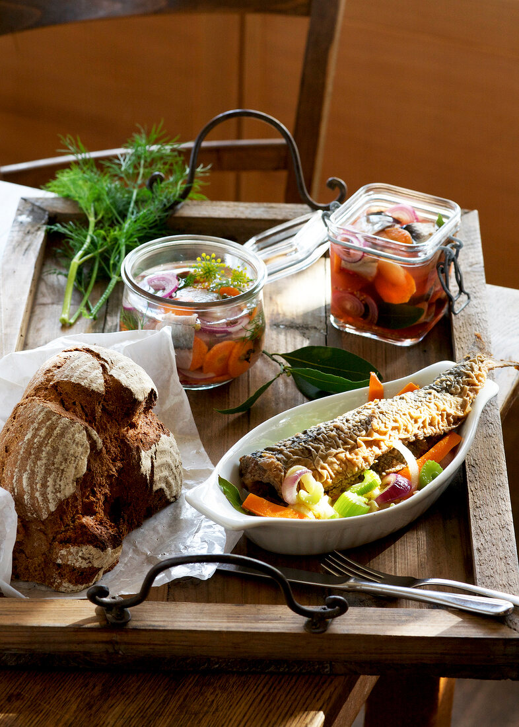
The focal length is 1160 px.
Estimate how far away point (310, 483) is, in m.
0.806
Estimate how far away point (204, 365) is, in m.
0.949
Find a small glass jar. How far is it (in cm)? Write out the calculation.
Position in the image: (390, 262)
Edges: (379, 340), (401, 188)
Size in pixels = √((401 - 379)² + (340 - 188)²) = 154 px
Real size ≈ 13.3 cm
Depth = focal length × real size / size in pixels = 1160 × 13.3 / 154 = 100.2 cm
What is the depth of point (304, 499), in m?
0.800
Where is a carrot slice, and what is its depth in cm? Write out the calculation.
Position in the image: (436, 452)
Edges: (402, 476), (459, 435)
Size in pixels = √((459 - 402)² + (476 - 435)²) = 70 px
Real size ≈ 5.2 cm
Depth = focal length × real size / size in pixels = 1160 × 5.2 / 70 = 86.2 cm
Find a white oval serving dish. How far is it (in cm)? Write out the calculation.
Position in the image: (341, 526)
Edges: (210, 517), (497, 389)
Size in pixels = √((497 - 210)² + (517 - 389)²) = 314 px
Real size ≈ 22.0 cm
Depth = focal length × real size / size in pixels = 1160 × 22.0 / 314 = 81.3 cm
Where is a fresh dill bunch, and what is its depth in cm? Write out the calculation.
Position in the image: (115, 210)
Edges: (59, 319), (161, 125)
Size in pixels = √((161 - 59)² + (319 - 125)²) = 219 px
Real size ≈ 22.2 cm
Depth = focal length × real size / size in pixels = 1160 × 22.2 / 219 = 117.6 cm
